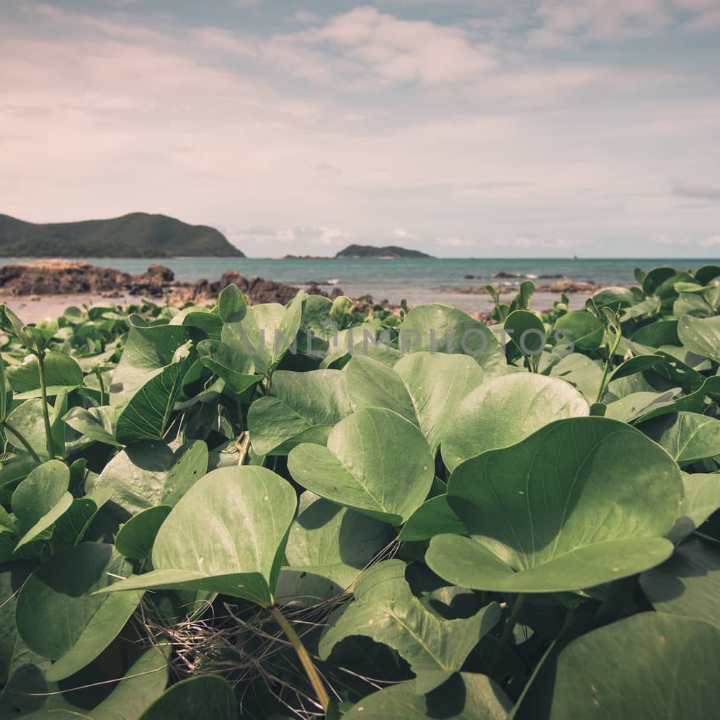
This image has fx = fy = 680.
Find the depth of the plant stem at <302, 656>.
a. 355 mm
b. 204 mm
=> b
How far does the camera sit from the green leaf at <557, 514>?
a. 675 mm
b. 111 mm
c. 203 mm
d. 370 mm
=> c
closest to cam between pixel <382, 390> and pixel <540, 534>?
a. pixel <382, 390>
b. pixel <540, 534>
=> b
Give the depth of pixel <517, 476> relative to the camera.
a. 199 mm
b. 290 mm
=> a
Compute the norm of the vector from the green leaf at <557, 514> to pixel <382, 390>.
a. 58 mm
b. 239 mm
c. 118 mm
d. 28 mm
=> c
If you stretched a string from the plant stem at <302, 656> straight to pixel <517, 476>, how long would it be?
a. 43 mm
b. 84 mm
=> b
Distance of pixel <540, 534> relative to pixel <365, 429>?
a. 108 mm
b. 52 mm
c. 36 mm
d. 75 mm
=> d
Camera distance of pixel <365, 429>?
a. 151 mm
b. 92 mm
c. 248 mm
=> c
